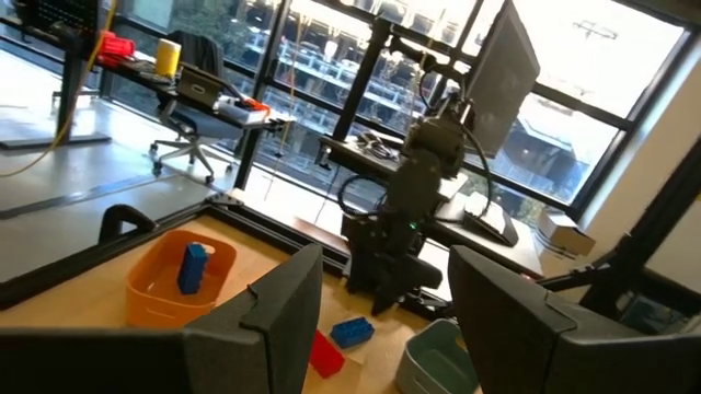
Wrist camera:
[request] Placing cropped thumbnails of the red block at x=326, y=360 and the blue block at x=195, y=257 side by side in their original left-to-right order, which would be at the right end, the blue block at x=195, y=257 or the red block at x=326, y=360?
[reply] the red block
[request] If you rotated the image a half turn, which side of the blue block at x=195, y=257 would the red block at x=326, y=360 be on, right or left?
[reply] left
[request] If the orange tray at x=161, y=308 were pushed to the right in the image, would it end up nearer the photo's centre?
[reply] yes
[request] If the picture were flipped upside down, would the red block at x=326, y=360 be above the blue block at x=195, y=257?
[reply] yes
